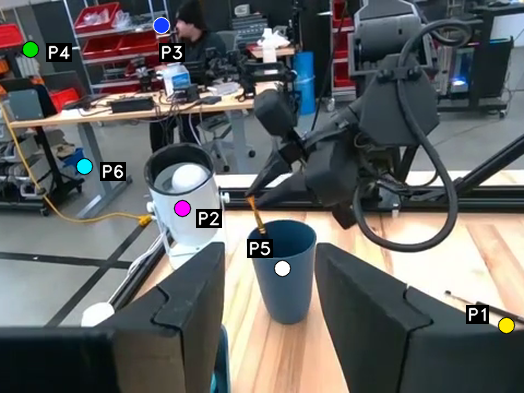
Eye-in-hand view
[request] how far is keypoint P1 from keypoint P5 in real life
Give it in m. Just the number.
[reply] 0.28
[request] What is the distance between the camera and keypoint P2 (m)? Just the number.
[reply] 0.52
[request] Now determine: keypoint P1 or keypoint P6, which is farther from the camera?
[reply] keypoint P6
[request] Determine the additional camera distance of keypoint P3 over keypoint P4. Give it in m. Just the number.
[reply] 1.82
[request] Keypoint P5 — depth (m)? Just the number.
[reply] 0.42
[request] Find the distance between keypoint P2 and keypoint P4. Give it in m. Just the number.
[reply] 2.81
